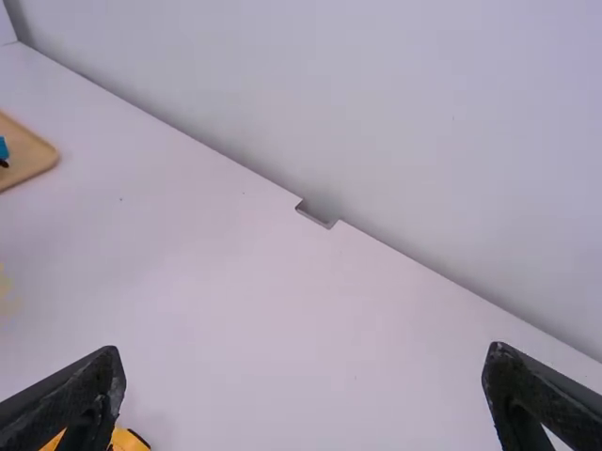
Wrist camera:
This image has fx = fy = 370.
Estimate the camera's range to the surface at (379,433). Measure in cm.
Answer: ~36.6cm
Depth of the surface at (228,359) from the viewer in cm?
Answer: ~39.1cm
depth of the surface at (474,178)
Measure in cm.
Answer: ~44.5cm
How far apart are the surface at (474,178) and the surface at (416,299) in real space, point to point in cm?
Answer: ~17.0cm
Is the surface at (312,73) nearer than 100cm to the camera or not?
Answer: yes
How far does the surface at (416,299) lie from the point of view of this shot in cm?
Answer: ~49.0cm
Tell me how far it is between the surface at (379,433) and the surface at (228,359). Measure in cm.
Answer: ~17.1cm
